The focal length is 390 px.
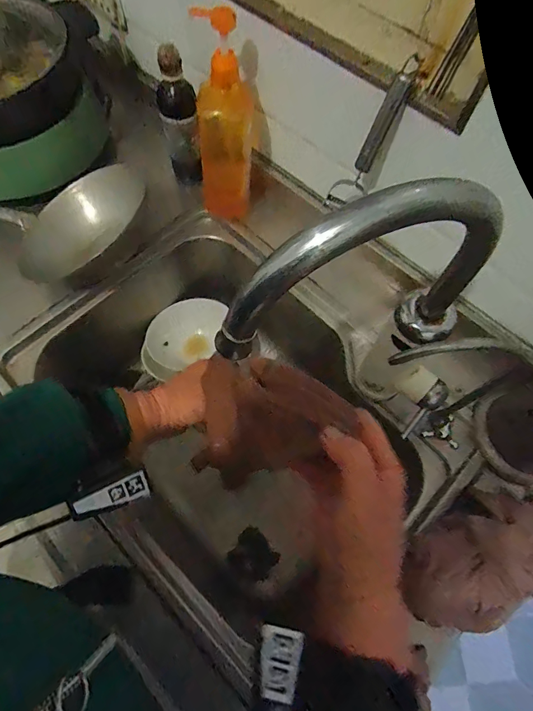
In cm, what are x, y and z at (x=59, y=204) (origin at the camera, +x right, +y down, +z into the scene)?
(-34.4, -25.1, 64.7)

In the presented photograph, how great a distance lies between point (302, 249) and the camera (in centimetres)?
20.2

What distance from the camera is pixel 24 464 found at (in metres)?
0.321

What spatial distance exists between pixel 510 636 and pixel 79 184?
6.411 ft

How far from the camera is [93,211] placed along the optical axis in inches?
26.14

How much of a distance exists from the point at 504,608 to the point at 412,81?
0.561 m

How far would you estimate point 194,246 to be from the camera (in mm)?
693

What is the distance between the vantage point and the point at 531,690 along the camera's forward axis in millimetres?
1376

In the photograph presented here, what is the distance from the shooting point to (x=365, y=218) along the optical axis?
0.637ft

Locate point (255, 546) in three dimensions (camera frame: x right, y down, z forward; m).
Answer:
(-0.019, 0.321, 0.654)

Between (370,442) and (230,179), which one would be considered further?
(230,179)

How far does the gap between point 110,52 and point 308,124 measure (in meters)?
0.485

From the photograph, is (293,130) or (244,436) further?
(293,130)

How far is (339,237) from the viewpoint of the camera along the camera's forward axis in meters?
0.196

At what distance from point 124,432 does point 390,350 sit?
0.336m

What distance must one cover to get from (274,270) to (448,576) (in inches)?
15.69

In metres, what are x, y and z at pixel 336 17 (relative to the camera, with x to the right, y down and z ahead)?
(0.080, -0.384, 0.441)

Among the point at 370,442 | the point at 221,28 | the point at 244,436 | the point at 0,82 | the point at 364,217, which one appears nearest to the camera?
the point at 364,217

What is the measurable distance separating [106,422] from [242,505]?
413mm

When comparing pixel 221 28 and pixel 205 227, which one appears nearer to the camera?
pixel 221 28

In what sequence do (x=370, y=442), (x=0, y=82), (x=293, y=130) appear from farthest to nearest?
(x=0, y=82) > (x=293, y=130) > (x=370, y=442)

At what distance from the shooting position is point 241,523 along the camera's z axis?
2.263 feet

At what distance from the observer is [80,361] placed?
0.720 metres
